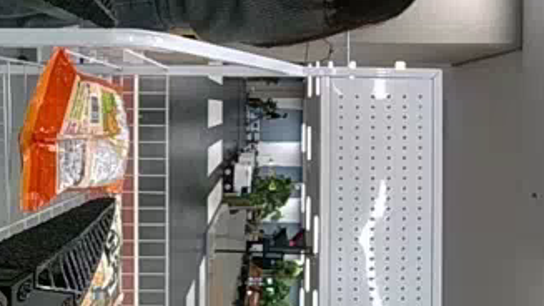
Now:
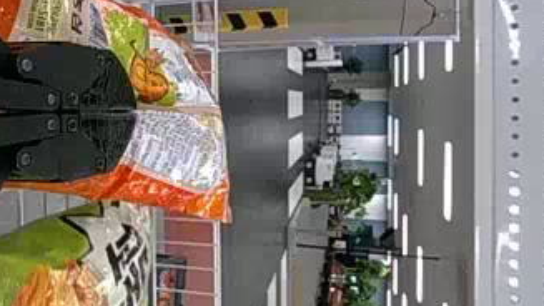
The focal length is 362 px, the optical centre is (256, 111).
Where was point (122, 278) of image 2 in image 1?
[110, 262]
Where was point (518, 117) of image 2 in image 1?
[342, 157]
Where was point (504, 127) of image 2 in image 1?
[335, 163]
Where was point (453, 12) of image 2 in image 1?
[345, 49]
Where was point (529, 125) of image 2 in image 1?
[347, 162]
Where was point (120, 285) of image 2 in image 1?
[109, 266]
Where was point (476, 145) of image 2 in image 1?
[321, 173]
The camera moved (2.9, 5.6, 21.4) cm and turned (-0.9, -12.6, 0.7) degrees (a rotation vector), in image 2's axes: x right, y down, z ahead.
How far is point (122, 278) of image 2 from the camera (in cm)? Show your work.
In image 1: (110, 262)
Lens distortion: small
With the camera's turn undone = (110, 262) rotated by (0.9, 12.6, -0.7) degrees = (199, 248)
Shift in x = 199 - 122 = 77 px
Pixels from centre = 199 - 256 = -57 px
Depth = (focal length × move right - pixels from centre × move ahead) / shift = (362 × 2.9 - (-57) × 21.4) / 77 = (1049.8 - (-1219.8)) / 77 = 2269.6 / 77 = 29.5 cm
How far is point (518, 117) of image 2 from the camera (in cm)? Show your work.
In image 1: (342, 157)
Lens distortion: small
With the camera's turn undone = (342, 157) rotated by (0.9, 12.6, -0.7) degrees = (433, 153)
Shift in x = 433 - 518 = -85 px
Pixels from centre = 433 - 256 = 177 px
Depth = (focal length × move right - pixels from centre × move ahead) / shift = (362 × 2.9 - 177 × 21.4) / (-85) = (1049.8 - 3787.8) / (-85) = -2738 / (-85) = 32.2 cm
